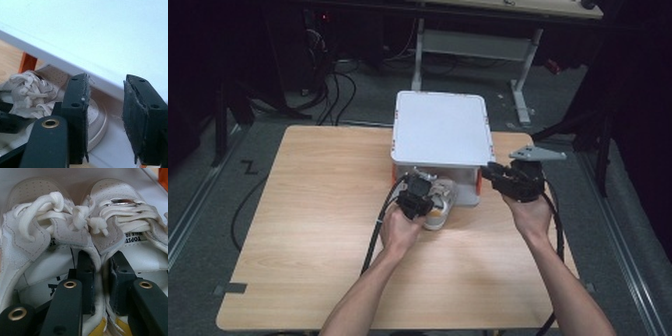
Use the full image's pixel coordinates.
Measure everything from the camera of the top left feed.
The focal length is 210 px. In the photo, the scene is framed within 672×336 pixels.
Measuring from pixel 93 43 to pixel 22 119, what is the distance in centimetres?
12.2

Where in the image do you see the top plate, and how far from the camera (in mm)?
(112, 19), 200 mm

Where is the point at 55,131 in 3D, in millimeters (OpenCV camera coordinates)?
(-9, 15, 66)

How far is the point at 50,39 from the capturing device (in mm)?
181

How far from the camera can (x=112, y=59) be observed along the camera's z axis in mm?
161

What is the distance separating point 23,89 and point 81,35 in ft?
0.351

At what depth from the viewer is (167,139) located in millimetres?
70

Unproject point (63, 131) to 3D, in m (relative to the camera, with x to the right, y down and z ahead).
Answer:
(-0.006, 0.015, 0.066)

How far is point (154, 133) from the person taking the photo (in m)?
0.075

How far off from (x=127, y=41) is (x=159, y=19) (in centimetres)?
4.8

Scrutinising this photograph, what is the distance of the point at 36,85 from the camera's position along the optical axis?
0.259 metres

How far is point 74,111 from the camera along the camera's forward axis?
7.3 centimetres

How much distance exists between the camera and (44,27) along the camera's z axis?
0.195m

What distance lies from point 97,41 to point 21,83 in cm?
12.3

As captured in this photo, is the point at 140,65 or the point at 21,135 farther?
the point at 21,135

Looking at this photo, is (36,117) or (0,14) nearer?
(0,14)

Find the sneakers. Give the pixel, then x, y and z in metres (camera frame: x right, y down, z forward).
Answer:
(32,89), at (-0.063, 0.006, 0.252)

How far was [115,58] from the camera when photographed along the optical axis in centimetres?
16.1

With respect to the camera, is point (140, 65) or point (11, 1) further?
point (11, 1)
